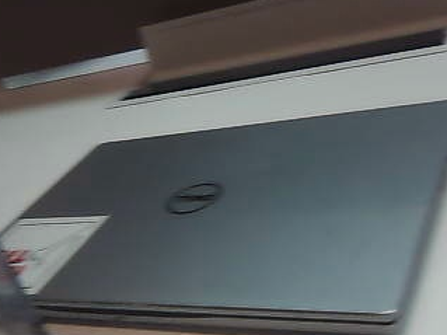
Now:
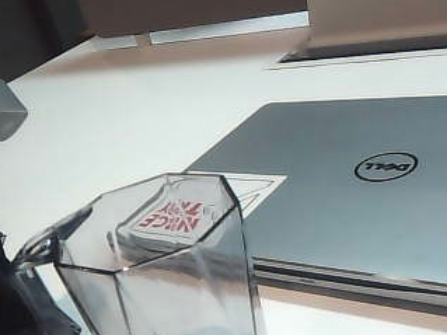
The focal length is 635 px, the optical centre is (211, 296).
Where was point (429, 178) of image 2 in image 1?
[229, 207]
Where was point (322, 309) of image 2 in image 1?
out of view
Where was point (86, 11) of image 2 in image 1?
out of view
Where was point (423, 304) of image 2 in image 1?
[220, 327]
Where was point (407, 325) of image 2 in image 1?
out of view
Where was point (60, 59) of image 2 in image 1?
out of view
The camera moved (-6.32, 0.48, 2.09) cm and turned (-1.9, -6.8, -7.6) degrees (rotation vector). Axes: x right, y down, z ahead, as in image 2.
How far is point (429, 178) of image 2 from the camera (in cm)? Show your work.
Same point in image 1: (229, 207)
Lens distortion: small
Without the rotation = (229, 207) rotated by (1.9, 6.8, 7.6) degrees = (318, 193)
Shift in x = 318 - 429 = -111 px
Pixels from centre = 318 - 211 = 107 px
Depth = (focal length * move right - pixels from centre * move ahead) / shift = (635 * (-6.32) - 107 * 2.09) / (-111) = (-4013.2 - 223.63) / (-111) = -4236.83 / (-111) = 38.2 cm
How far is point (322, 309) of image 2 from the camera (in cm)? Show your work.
Same point in image 1: out of view, so can't triangulate
Depth by eye ≈ 34.6 cm
